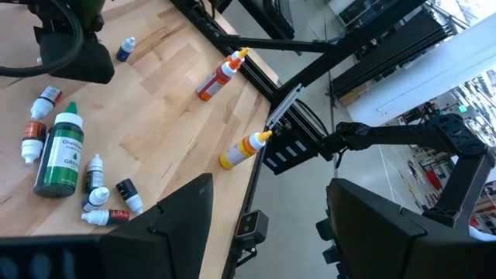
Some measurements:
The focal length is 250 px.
Q: From the camera's view, which side of the green bottle seen at <56, 183>, right or left, is farther from the gripper?
(A) right
(B) left
A: B
Q: If I put my fingers on the right side of the orange-and-yellow bottle seen at <252, 143>, from the camera's view, are they between the orange-and-yellow bottle seen at <252, 143> and the green bottle seen at <56, 183>?
(A) yes
(B) no
A: B
Q: If the orange-and-yellow bottle seen at <252, 143> and the green bottle seen at <56, 183> were slid sideways until both sat on one line of sight from the camera, which would be hidden behind the other, the orange-and-yellow bottle seen at <252, 143> or the green bottle seen at <56, 183>?
(A) the green bottle
(B) the orange-and-yellow bottle
A: B
Q: Suppose a depth-based mist overlay is applied to the picture. Which of the orange-and-yellow bottle seen at <252, 143> or the green bottle seen at <56, 183> would be hidden less by the mist?
(A) the green bottle
(B) the orange-and-yellow bottle
A: A
